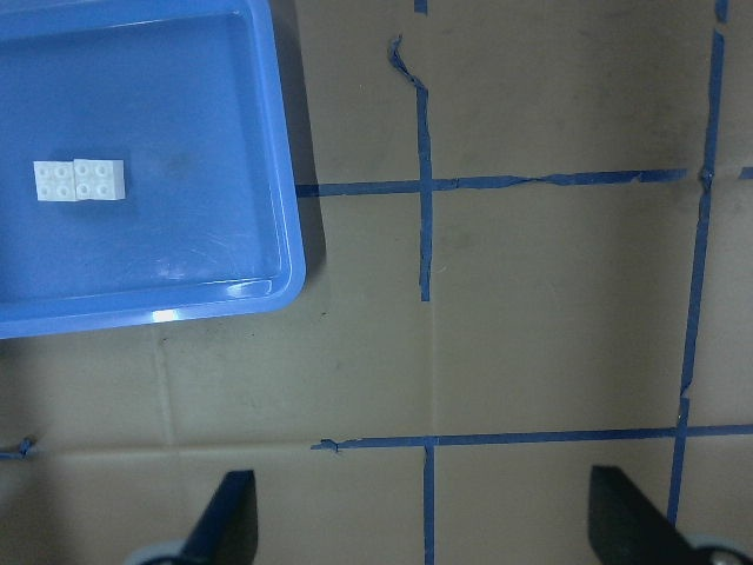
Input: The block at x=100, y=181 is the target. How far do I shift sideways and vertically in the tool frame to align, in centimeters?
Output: left: 24.1 centimeters and up: 11.4 centimeters
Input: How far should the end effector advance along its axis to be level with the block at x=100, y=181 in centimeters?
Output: ~29.6 centimeters
